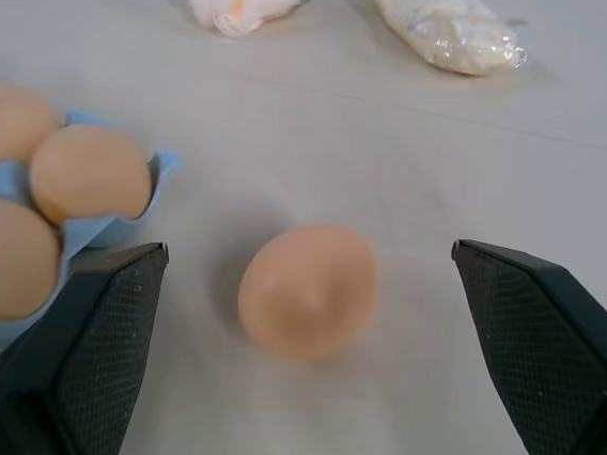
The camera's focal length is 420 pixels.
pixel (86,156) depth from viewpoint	15.6 centimeters.
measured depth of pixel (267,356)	14.1 centimeters.
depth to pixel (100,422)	6.5 centimeters.
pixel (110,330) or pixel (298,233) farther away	Pixel (298,233).
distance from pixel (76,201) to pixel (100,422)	11.0 centimeters.
